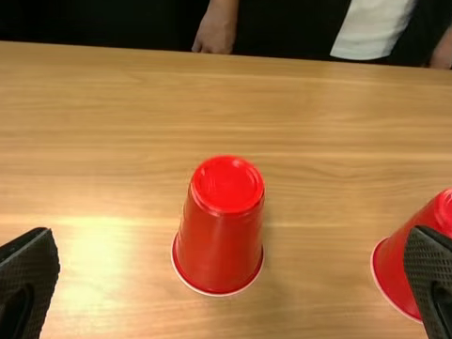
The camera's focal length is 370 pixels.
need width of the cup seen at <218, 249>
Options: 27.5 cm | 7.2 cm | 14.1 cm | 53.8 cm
7.2 cm
